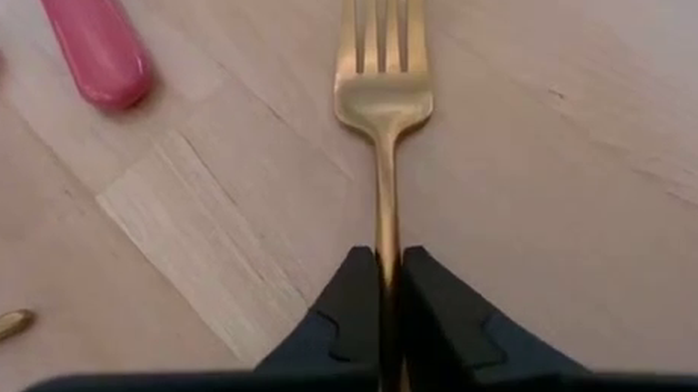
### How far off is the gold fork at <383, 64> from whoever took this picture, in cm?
Close to 12.0 centimeters.

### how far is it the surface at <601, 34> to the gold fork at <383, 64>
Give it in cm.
Straight line: 5.5 centimeters.

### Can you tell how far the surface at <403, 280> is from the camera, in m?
It's 0.092 meters away.

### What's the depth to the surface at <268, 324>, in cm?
About 10.7 centimeters.

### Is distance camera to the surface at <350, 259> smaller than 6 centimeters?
no

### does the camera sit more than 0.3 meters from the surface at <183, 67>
no

